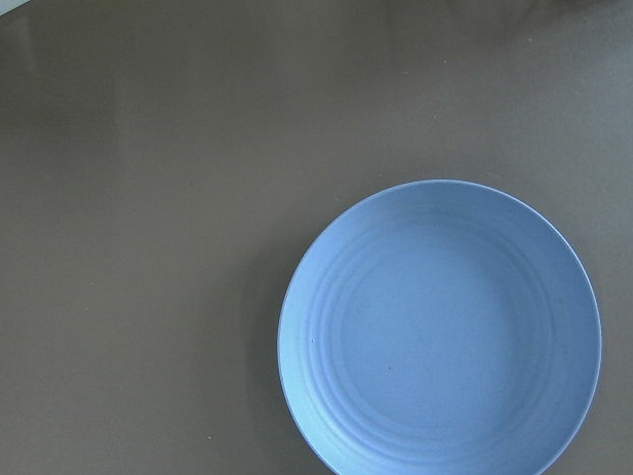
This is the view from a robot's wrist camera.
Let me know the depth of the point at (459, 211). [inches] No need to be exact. 14 in
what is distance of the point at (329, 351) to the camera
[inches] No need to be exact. 14 in
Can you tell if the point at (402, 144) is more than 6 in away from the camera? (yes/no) yes
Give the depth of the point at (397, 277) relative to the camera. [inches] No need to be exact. 14 in
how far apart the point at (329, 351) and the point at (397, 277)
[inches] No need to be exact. 3 in
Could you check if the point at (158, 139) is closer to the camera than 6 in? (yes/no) no
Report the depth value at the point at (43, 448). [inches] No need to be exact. 13 in
